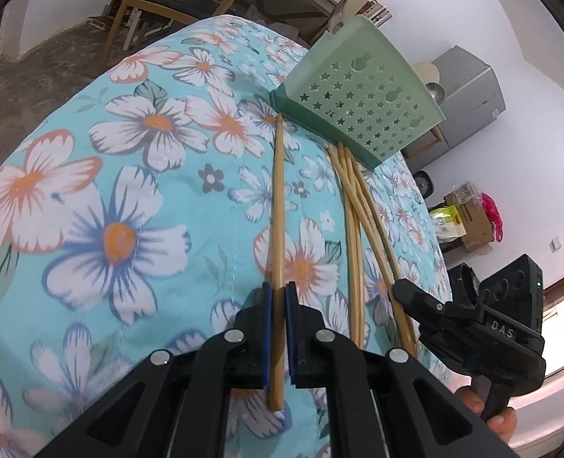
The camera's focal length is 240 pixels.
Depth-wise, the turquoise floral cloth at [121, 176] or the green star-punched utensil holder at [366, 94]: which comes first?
The turquoise floral cloth.
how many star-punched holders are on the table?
just one
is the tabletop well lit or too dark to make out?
well lit
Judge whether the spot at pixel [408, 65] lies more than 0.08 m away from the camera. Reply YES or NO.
YES.
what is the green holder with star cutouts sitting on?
It's sitting on the floral cloth covering the table.
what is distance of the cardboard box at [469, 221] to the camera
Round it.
1.44 m.
